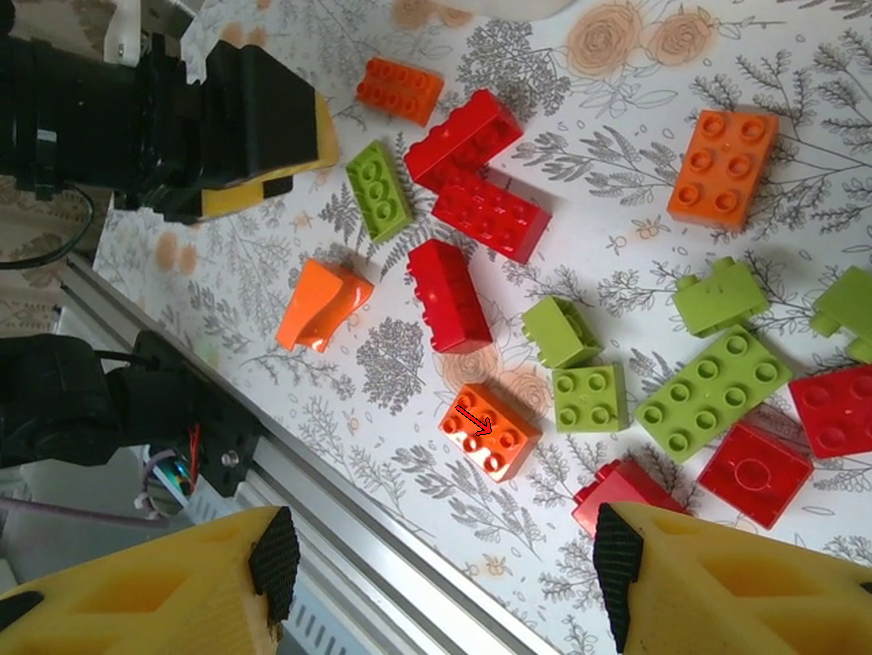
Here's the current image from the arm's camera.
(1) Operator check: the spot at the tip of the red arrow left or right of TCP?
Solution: right
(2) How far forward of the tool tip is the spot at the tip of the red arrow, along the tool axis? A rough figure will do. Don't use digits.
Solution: one hundred sixty-six millimetres
